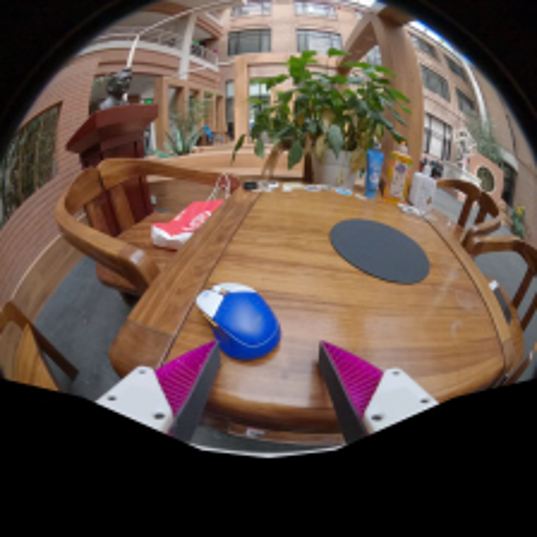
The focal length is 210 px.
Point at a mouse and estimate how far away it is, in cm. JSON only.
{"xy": [245, 327], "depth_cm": 18.9}
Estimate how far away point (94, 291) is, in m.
1.00
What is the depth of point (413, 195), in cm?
57.0
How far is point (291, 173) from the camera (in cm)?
155.5
